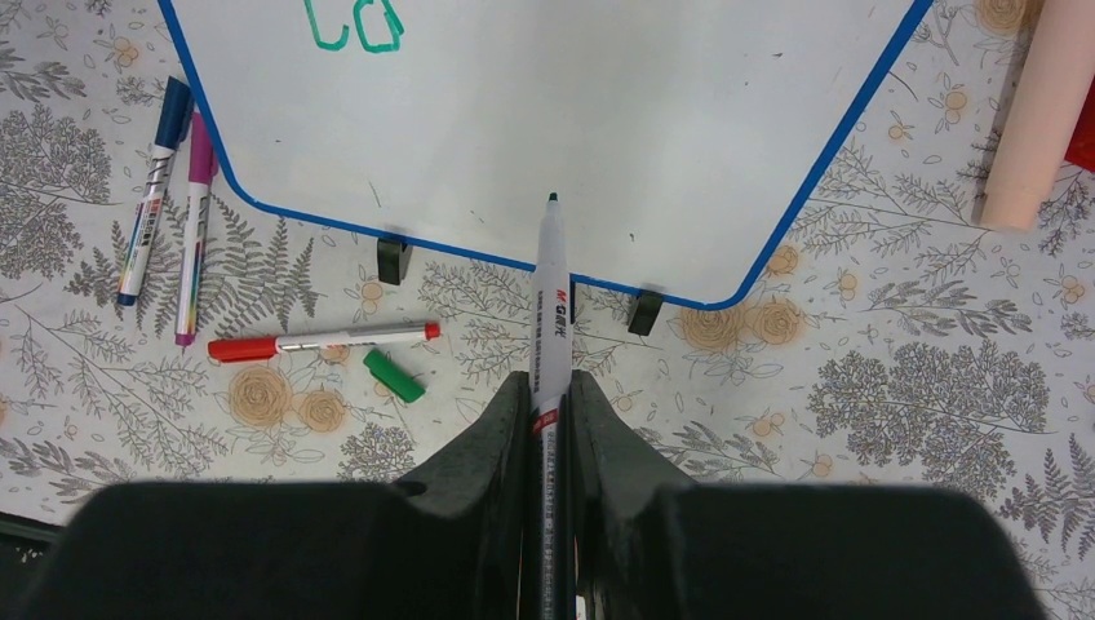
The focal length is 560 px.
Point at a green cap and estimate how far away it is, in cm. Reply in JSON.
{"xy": [385, 371], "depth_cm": 34.4}
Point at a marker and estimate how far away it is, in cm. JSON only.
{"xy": [176, 96], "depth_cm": 33.1}
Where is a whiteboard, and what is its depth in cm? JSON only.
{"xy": [404, 116], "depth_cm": 26.3}
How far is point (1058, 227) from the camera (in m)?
0.35
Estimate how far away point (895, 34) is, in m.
0.20
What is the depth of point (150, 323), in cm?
34.8
